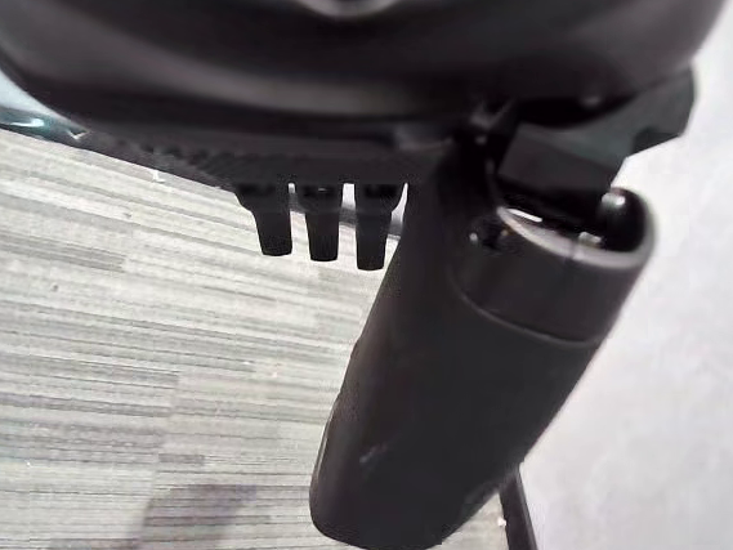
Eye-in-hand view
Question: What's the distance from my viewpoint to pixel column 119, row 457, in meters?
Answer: 0.504 m

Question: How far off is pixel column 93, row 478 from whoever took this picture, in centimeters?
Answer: 48.0 cm

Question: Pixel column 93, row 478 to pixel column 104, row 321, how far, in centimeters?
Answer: 22.5 cm

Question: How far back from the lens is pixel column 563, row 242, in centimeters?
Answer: 4.8 cm

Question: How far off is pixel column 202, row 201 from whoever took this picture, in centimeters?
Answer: 82.4 cm

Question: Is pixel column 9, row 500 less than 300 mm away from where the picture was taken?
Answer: no

